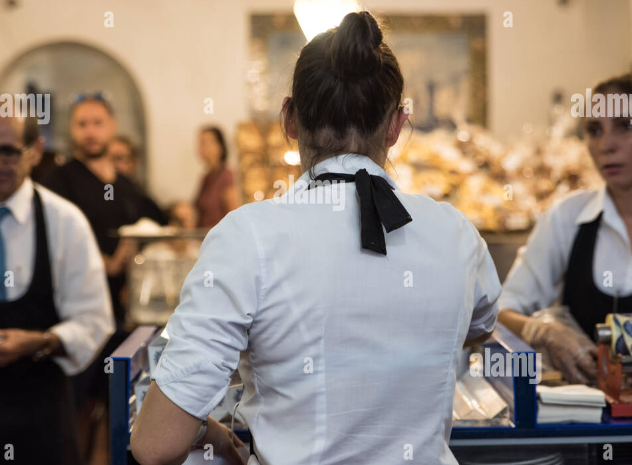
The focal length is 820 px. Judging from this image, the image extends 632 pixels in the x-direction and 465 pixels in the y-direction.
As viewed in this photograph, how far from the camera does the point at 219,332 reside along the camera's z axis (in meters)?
1.24

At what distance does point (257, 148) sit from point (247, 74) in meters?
1.20

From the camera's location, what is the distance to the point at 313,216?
4.26ft

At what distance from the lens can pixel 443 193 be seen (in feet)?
16.4

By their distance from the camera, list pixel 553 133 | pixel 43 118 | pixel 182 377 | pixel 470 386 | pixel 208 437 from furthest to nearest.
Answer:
pixel 43 118 → pixel 553 133 → pixel 470 386 → pixel 208 437 → pixel 182 377

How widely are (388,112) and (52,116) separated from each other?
7.48m

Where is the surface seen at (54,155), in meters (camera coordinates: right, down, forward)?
(-1.54, -0.45, 4.79)

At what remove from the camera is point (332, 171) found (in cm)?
135

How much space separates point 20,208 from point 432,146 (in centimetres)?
303

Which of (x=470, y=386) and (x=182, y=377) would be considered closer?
(x=182, y=377)

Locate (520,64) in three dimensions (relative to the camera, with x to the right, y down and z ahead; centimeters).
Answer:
(217, -178, 869)

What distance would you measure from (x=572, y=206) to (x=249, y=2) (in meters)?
6.50

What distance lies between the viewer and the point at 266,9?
8.45m

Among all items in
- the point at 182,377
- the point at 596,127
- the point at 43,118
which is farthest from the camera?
the point at 43,118

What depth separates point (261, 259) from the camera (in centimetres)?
125

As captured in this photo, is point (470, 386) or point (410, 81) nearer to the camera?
point (470, 386)

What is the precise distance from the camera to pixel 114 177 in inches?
183

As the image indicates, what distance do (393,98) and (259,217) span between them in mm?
324

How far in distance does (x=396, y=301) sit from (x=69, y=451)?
1.89 m

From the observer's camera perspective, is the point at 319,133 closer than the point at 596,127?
Yes

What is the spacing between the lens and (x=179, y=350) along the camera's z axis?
1241mm

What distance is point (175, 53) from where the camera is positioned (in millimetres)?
8368

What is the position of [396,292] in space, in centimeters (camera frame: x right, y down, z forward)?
(13, 9, 130)
